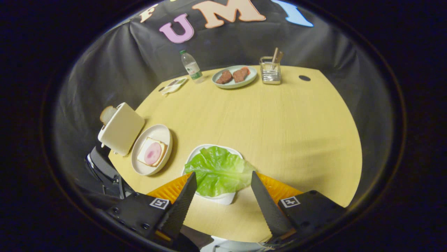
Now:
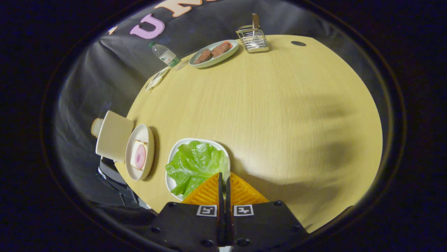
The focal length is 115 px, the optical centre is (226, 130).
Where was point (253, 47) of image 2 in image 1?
[268, 79]
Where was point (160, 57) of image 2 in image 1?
[186, 67]
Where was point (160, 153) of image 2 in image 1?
[177, 154]
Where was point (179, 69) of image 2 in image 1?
[199, 83]
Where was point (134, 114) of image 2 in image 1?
[145, 113]
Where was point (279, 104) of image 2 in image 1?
[281, 128]
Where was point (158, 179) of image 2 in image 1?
[169, 176]
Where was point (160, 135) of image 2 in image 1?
[179, 138]
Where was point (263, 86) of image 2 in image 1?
[272, 114]
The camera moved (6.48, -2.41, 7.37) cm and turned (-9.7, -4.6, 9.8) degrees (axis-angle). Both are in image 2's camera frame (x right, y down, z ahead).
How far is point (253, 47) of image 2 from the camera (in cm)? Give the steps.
Same point in image 1: (268, 79)
Lens distortion: too large to triangulate
Estimated depth ≈ 25.4 cm
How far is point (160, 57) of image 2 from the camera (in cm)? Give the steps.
Same point in image 1: (186, 67)
Lens distortion: too large to triangulate
Estimated depth ≈ 34.3 cm
